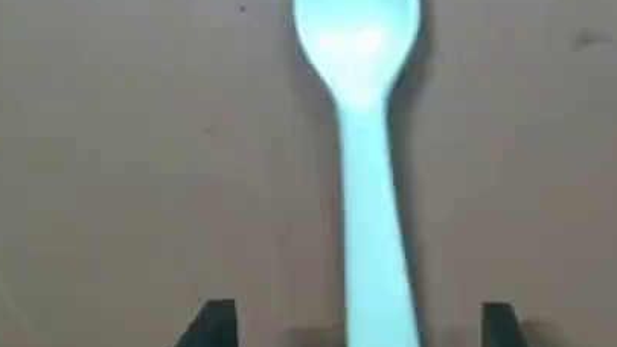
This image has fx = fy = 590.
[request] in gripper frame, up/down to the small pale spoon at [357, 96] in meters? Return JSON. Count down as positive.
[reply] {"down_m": -0.059}
